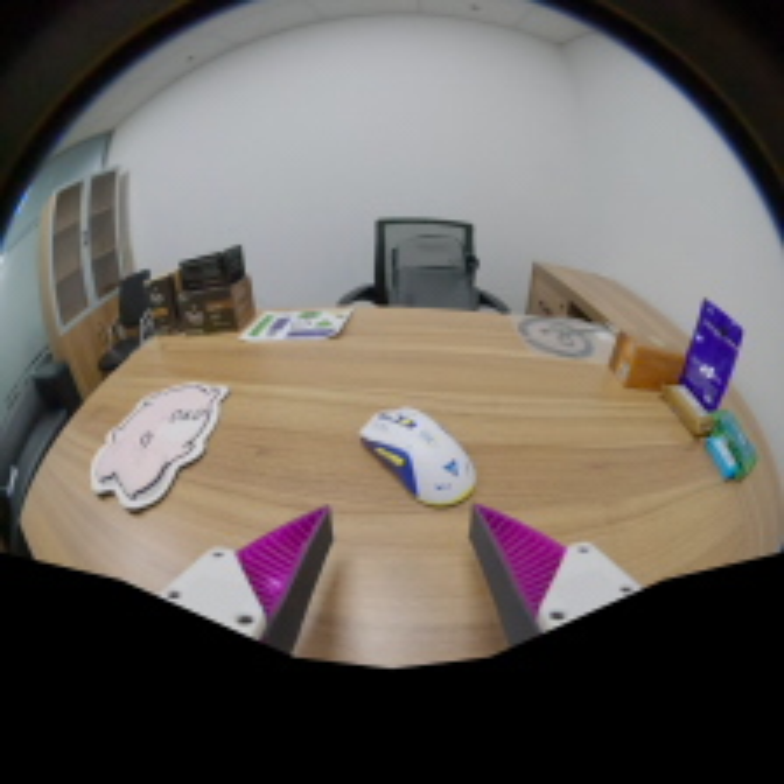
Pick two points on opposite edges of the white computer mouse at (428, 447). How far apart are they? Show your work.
Real span ≈ 5.9 cm
Opposite edges: (398, 478), (445, 431)
Apparent span = √((445 - 398)² + (478 - 431)²) = 66 px
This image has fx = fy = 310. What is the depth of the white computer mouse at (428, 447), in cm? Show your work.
Depth = focal length · real span / apparent span = 310 · 5.9 / 66 = 27.7 cm
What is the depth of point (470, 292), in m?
1.106
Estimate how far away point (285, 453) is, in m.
0.296
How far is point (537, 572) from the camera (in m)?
0.084
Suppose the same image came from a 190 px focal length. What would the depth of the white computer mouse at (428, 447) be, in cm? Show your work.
Depth = focal length · real span / apparent span = 190 · 5.9 / 66 = 17.0 cm
